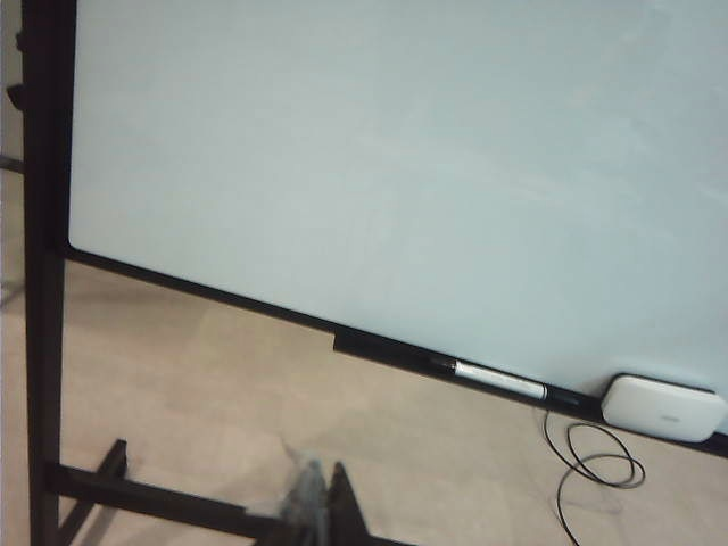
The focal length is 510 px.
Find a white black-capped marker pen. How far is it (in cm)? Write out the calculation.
Position in the image: (481, 374)
Edges: (432, 360), (547, 393)
Apparent span = √((547 - 432)² + (393 - 360)²) = 120 px
Physical span ≈ 13.6 cm
Depth = focal length × physical span / apparent span = 510 × 13.6 / 120 = 57.8 cm
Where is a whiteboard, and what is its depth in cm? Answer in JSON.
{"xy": [486, 182], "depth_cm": 48.9}
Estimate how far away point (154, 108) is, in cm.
47.4
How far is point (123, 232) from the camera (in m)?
0.532
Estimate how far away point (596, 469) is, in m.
1.513
